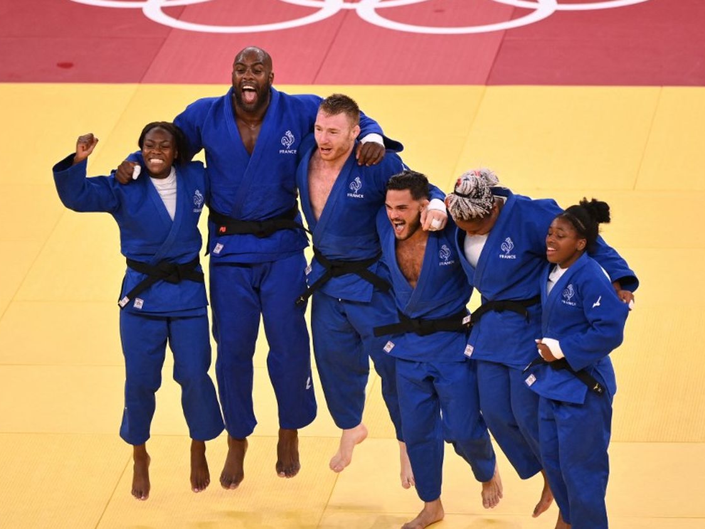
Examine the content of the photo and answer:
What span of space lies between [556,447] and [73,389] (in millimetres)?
5190

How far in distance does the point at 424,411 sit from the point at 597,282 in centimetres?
167

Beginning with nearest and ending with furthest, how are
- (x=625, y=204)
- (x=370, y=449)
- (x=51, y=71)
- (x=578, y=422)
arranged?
(x=578, y=422)
(x=370, y=449)
(x=625, y=204)
(x=51, y=71)

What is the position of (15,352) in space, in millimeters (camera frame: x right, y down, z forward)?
(-2066, 538, 19999)

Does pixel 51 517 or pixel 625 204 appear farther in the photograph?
pixel 625 204

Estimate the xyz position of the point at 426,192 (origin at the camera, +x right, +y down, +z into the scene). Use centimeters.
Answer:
(34, -33, 1516)

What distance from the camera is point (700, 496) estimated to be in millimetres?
16438

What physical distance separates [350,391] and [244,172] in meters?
1.41

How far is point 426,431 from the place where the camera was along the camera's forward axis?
15.6 m

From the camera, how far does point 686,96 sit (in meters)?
25.1

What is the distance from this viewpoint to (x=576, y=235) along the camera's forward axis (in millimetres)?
14297

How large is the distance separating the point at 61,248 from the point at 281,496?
5754mm

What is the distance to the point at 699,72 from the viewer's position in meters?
25.8

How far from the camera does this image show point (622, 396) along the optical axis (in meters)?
18.4

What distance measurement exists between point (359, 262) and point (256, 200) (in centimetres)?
61

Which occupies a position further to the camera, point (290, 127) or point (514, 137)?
point (514, 137)

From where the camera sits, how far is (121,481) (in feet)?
57.3

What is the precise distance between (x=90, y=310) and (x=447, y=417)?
19.2ft

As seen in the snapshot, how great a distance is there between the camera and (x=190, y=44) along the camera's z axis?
91.5ft

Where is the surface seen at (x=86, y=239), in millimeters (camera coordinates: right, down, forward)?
(-1848, -174, 22656)

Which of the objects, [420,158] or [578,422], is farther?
[420,158]

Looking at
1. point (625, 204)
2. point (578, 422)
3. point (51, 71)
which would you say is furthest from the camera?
point (51, 71)

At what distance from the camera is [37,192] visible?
23.9 meters
